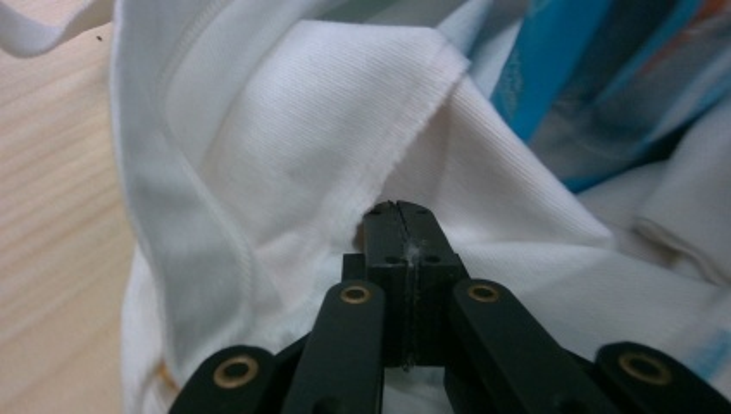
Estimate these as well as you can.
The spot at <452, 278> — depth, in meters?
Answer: 0.080
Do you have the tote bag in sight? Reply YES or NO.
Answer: YES.
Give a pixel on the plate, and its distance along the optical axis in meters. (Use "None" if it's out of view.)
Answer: None
